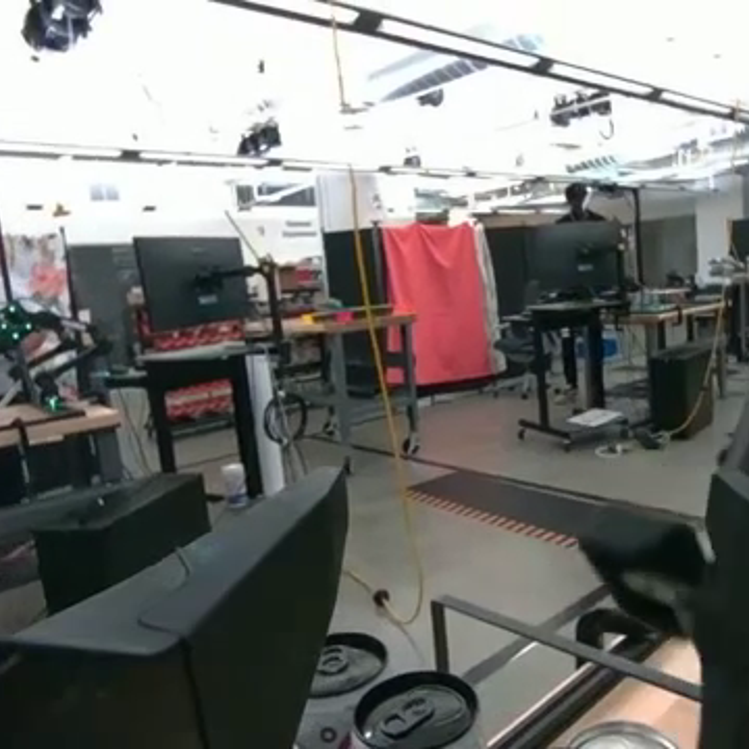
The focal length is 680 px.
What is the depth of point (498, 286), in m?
5.596
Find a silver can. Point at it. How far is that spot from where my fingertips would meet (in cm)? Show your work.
Where the fingertips would meet: pixel (530, 499), depth ≈ 11.0 cm
Silver can: pixel (417, 714), depth ≈ 28.5 cm
Ahead = object depth − fingertip depth = 28.5 − 11.0 = 17.5 cm
Right of the fingertips ≈ -3.2 cm
Down from the fingertips ≈ 12.2 cm
Total distance = √(ahead² + right² + down²) = √(17.5² + (-3.2)² + 12.2²) = 21.6 cm
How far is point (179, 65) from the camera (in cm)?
450.5
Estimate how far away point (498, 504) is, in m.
3.552
